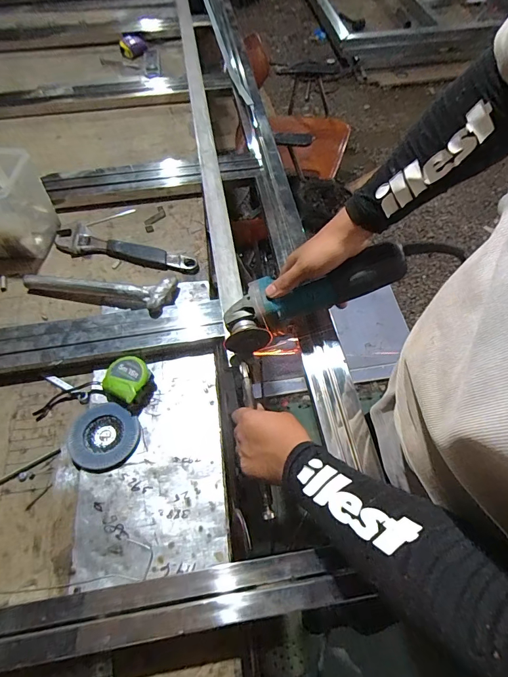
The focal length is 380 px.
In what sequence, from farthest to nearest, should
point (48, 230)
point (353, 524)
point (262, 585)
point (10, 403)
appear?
point (48, 230)
point (10, 403)
point (262, 585)
point (353, 524)

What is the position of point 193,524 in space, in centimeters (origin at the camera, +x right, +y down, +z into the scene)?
(-7.8, 23.8, 48.1)

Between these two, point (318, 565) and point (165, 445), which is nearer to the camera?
point (318, 565)

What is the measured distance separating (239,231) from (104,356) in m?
1.195

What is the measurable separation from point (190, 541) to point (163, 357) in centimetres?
26.8

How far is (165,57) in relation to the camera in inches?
42.99

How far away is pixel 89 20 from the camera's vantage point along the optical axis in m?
1.082

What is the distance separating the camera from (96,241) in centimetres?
71.4

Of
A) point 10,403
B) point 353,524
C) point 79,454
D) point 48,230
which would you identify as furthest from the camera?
point 48,230

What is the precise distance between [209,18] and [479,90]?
1.294 meters

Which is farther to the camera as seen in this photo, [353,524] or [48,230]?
[48,230]

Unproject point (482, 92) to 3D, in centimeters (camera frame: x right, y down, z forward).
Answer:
(22.1, -23.8, 36.5)

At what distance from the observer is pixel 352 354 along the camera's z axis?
151.2 centimetres

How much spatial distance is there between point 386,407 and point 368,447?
6.4cm

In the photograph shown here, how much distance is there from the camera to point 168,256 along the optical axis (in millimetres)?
701

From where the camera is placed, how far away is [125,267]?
0.700 metres

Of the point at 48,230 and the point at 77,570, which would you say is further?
the point at 48,230

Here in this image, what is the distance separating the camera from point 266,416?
0.498 metres

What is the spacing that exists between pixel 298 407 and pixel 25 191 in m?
1.047

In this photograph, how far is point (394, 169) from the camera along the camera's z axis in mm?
436

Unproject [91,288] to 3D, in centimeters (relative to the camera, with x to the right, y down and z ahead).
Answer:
(-27.6, -8.5, 64.0)

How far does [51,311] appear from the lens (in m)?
0.650

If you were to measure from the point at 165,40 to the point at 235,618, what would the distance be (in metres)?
1.408
